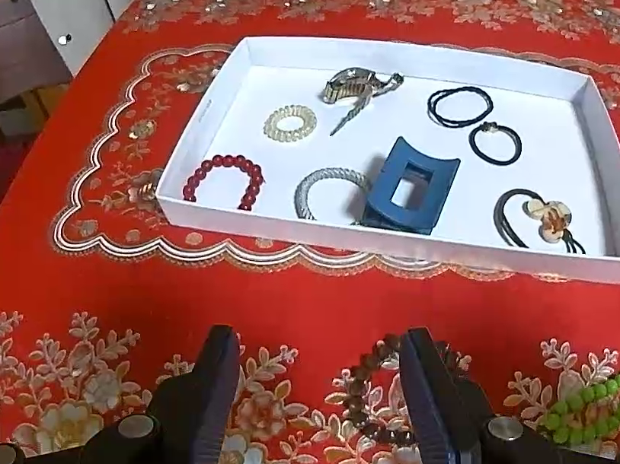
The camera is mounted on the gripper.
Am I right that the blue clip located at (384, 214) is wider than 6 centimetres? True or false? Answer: False
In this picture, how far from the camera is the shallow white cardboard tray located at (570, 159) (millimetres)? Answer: Roughly 352 millimetres
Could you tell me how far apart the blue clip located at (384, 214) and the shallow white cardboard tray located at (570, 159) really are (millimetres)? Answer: Roughly 188 millimetres
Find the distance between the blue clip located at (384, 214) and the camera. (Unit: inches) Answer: Roughly 11.6 inches
